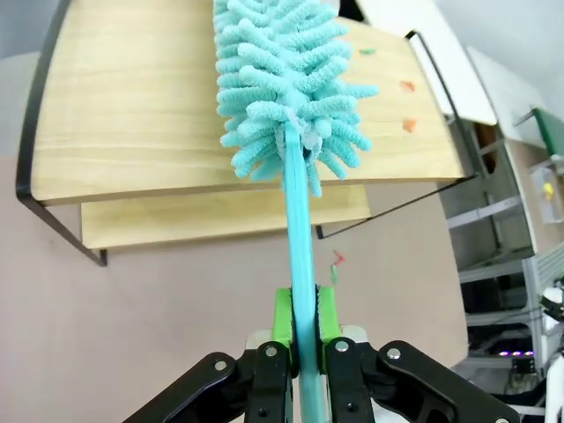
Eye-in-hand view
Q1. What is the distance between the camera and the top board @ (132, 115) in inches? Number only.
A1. 7.5

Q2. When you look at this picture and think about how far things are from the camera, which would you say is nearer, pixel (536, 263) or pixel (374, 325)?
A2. pixel (374, 325)

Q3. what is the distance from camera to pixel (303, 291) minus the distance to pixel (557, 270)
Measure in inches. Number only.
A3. -49.5

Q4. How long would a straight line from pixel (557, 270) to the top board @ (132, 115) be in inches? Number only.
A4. 84.8

